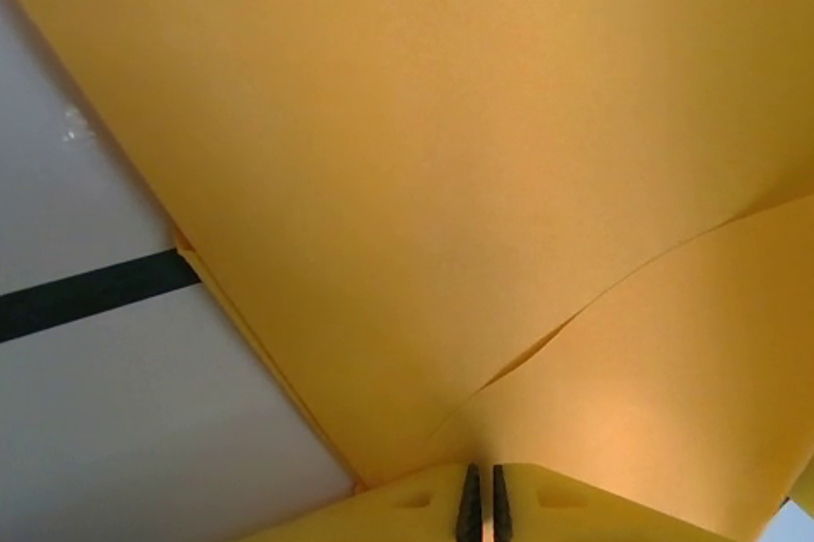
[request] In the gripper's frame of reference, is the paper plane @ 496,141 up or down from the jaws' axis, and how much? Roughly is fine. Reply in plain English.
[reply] Estimate: 0.05 m up.
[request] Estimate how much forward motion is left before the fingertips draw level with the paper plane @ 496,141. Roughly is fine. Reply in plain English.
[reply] 0.01 m.
